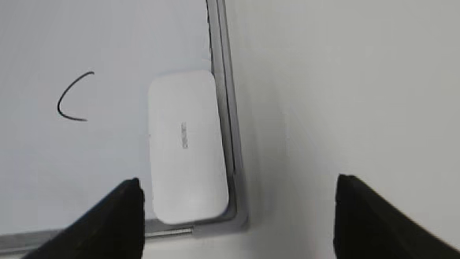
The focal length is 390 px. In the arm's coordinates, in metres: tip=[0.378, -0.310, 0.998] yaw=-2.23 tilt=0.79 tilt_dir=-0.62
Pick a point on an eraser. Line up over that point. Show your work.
Eraser: at (186, 144)
Going straight down, the gripper lands at: (243, 244)
Offset right in the picture ≈ -0.046 m
Offset up in the picture ≈ 0.079 m
Picture right, in the arm's axes = (cos(yaw), sin(yaw)) = (cos(-2.23), sin(-2.23)) = (-0.612, -0.790)
Picture up, in the arm's axes = (-sin(yaw), cos(yaw)) = (0.790, -0.612)
Move = offset right × picture right + offset up × picture up = -0.046 × (-0.612, -0.790) + 0.079 × (0.790, -0.612) = (0.091, -0.012) m
Goal = tip + move = (0.378, -0.310) + (0.091, -0.012) = (0.469, -0.322) m
Distance to move = √(0.091² + (-0.012)²) = 0.092 m
Lined up before moving (within 0.02 m)? 0.092 ≥ 0.02, so no
